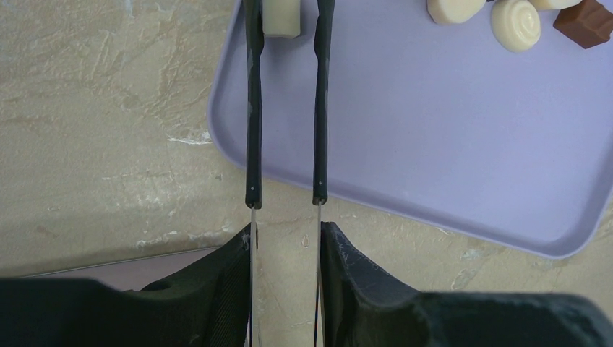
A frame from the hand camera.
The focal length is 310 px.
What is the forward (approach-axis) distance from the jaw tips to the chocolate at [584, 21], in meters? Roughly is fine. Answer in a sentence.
To be level with the chocolate at [584, 21], the gripper must still advance 0.14 meters.
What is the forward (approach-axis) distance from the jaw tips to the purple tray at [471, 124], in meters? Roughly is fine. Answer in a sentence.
To be level with the purple tray at [471, 124], the gripper must still advance 0.10 meters.
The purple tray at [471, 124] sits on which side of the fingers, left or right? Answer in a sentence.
The side of the gripper that the purple tray at [471, 124] is on is the right.
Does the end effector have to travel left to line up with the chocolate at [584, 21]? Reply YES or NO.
NO
